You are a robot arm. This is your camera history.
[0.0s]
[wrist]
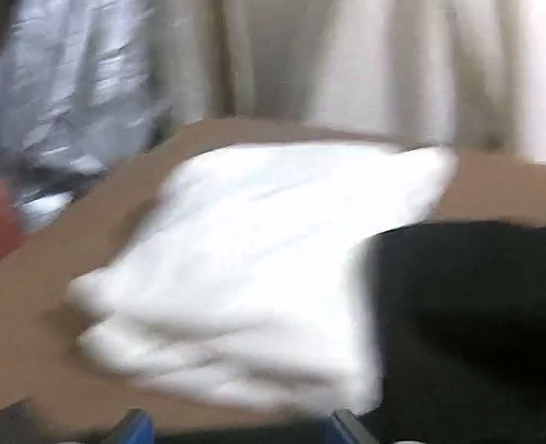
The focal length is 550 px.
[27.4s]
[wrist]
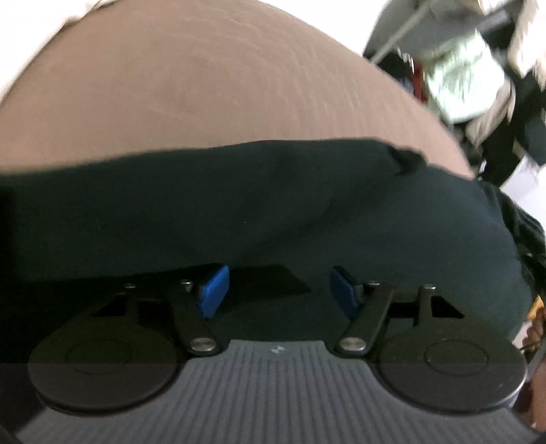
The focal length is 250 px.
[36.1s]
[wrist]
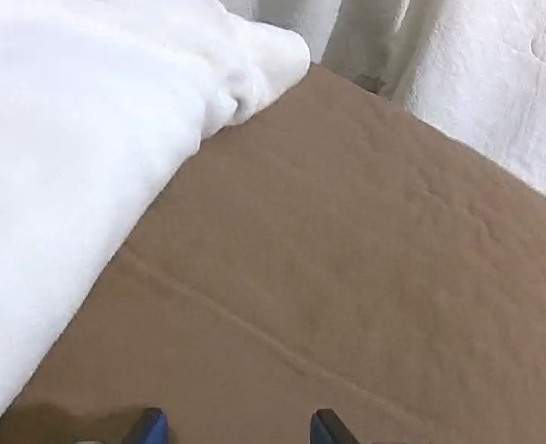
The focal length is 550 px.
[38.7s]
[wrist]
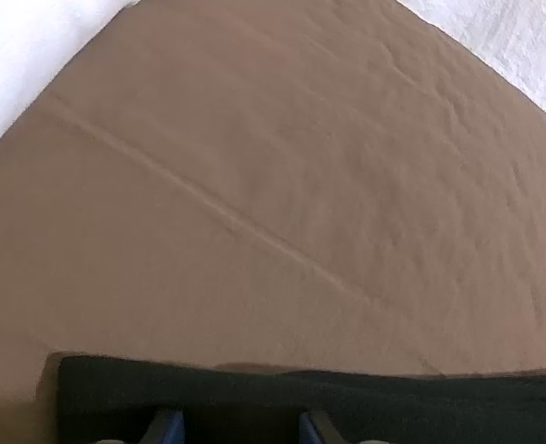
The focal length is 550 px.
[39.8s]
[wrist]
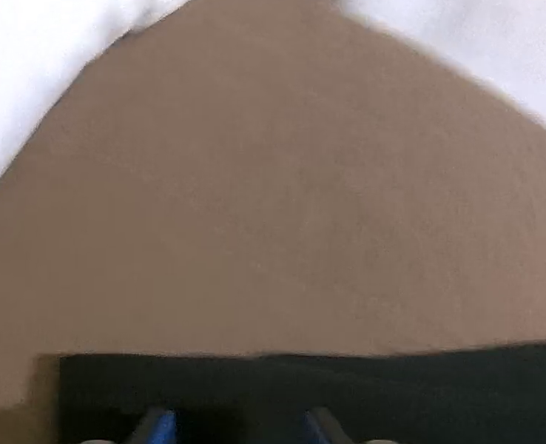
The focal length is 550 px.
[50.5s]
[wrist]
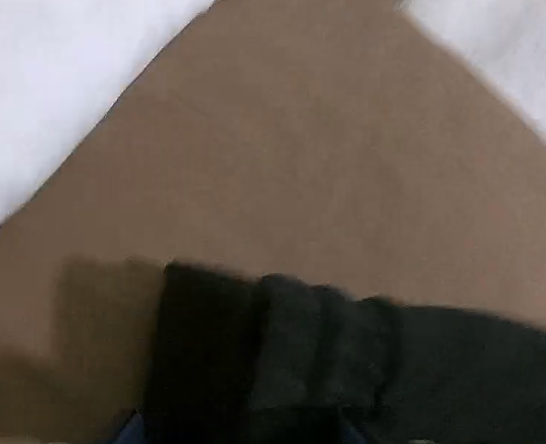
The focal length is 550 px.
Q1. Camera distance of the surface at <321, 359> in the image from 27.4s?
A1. 2.2 in

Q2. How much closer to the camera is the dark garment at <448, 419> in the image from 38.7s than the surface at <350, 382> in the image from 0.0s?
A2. 8.4 in

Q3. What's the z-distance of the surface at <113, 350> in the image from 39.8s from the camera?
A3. 7.4 in

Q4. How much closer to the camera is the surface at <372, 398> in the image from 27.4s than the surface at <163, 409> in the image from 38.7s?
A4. 3.4 in

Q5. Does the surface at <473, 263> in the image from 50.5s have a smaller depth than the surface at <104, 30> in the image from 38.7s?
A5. No

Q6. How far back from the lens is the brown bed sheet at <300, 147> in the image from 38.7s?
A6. 10.1 in

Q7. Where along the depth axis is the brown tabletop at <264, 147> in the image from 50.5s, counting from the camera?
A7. 12.0 in

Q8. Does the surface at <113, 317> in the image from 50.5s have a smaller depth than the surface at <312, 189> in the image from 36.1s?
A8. Yes

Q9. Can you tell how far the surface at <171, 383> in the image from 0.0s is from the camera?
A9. 17.2 in

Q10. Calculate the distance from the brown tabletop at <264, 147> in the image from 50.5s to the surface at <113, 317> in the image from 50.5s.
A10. 5.7 in

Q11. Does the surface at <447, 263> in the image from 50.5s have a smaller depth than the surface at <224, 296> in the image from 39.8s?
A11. No

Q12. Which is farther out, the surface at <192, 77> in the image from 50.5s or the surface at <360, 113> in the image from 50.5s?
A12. The surface at <360, 113> in the image from 50.5s

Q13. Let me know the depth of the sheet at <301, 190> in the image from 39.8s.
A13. 11.8 in

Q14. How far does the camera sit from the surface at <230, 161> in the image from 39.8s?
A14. 11.5 in

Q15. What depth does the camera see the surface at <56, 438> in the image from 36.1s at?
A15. 6.2 in

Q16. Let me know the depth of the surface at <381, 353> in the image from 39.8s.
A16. 9.6 in

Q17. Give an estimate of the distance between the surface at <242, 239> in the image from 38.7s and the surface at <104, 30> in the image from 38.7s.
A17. 4.9 in

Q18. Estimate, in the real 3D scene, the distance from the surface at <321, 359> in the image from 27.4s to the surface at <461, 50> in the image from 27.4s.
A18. 63.6 in

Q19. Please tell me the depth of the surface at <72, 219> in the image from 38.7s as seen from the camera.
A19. 6.6 in

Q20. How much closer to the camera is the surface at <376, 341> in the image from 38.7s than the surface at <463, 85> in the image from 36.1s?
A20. 16.0 in

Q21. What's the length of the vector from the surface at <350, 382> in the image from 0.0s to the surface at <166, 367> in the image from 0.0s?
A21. 5.9 in

